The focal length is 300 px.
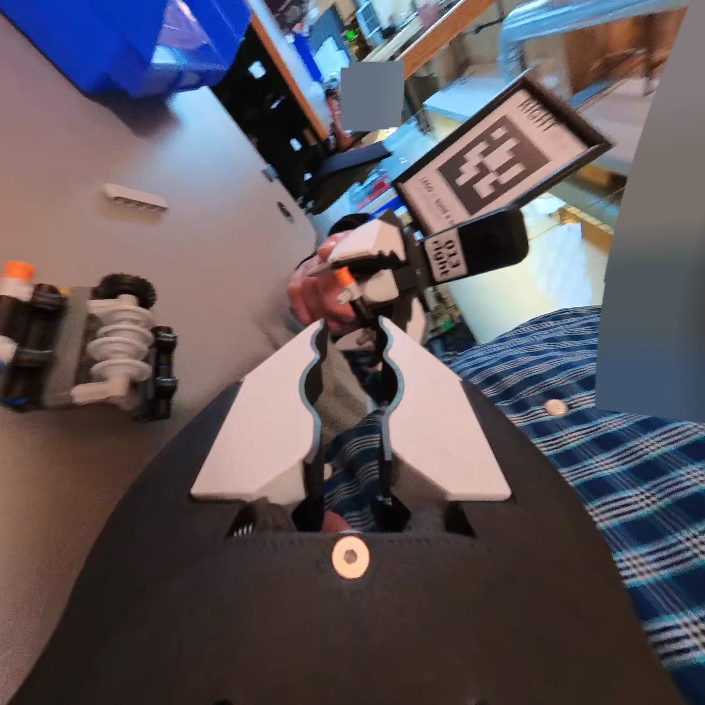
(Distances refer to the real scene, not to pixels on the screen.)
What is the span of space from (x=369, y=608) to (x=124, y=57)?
29.4 centimetres

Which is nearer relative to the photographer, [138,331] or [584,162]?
[138,331]

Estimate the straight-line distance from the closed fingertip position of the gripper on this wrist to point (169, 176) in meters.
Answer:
0.208

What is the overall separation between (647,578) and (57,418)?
0.238 meters

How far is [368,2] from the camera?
4.437m

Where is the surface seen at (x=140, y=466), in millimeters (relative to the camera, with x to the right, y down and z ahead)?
(-91, 49, 126)

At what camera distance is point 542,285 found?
3426mm

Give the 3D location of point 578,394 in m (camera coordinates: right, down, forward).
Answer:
(0.151, 0.028, 0.198)

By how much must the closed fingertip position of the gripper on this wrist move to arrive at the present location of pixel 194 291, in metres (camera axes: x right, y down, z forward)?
(-0.107, -0.026, 0.049)

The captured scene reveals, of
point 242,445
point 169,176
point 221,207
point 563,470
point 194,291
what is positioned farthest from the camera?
point 221,207

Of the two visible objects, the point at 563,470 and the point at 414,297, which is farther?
the point at 414,297

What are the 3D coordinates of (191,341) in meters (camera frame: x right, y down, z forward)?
(-0.098, -0.007, 0.180)

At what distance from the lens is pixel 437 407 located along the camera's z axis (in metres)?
0.084

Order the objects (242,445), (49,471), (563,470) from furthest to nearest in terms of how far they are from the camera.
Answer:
(563,470) → (49,471) → (242,445)

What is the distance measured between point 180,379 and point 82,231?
90 mm

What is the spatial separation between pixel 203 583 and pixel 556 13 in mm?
4040

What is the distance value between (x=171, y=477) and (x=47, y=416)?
0.083 metres

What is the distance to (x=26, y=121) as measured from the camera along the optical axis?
0.154 m

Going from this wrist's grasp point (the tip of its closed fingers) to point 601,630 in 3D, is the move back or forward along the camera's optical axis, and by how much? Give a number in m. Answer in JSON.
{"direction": "back", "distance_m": 0.107}

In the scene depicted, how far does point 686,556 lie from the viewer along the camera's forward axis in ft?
0.388

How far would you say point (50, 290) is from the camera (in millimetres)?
111

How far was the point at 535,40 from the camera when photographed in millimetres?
3363

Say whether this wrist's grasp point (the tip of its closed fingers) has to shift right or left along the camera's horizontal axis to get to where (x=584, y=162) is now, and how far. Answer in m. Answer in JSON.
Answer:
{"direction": "right", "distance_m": 0.380}

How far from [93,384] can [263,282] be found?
194mm

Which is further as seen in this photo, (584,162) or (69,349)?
(584,162)

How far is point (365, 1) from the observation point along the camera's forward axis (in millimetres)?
4472

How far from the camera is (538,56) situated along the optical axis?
344.4 cm
